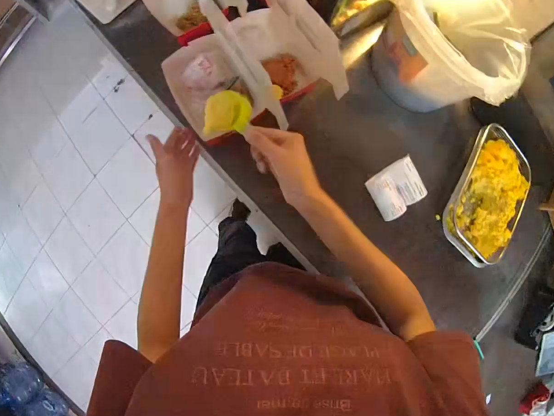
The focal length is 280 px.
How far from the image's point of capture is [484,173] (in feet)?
1.619

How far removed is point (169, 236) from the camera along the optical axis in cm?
35.7

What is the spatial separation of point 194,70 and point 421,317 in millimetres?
529

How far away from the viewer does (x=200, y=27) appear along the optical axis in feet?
1.349

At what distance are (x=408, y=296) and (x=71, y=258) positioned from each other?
1370 mm

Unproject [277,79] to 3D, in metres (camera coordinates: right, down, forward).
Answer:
(0.001, -0.228, 0.463)

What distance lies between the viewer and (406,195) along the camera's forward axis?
47.5 centimetres

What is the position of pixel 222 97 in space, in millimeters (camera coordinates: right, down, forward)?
(-72, -149, 355)

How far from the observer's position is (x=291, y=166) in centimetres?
33.7

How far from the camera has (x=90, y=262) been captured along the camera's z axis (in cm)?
108.2

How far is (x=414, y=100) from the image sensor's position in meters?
0.464

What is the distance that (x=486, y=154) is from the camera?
50.1 centimetres

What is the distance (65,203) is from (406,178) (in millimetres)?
1380

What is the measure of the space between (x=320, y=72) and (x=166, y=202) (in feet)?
1.089

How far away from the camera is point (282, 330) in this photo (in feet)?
0.831

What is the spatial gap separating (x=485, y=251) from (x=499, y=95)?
364mm

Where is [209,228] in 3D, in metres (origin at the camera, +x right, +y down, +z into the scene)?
(-0.294, 0.090, 1.199)
